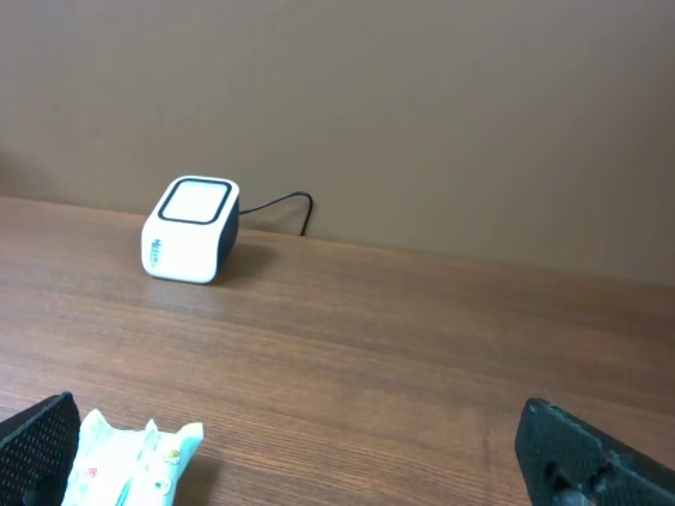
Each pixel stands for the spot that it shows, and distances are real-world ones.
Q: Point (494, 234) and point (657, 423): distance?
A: 28.4cm.
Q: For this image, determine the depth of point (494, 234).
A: 60.6cm.
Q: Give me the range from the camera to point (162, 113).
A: 59.7cm.
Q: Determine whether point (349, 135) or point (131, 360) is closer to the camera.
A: Point (131, 360).
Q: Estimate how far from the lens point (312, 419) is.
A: 33.9cm.
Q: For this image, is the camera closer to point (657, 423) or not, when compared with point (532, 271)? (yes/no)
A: Yes.
